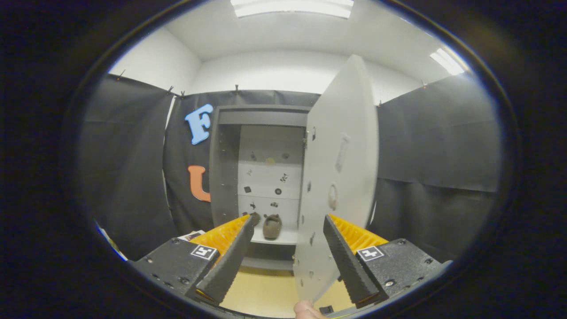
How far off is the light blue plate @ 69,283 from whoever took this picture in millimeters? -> Not found
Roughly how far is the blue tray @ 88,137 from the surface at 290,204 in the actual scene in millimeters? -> No blue tray in this image
Based on this photo, what's the distance between the surface at 238,128 and the surface at 282,221 in millimeters? -> 672mm
Find the lowest shelf and give the pixel. -> 283,239
Range to the surface at 260,244 in millimeters? -> 787mm
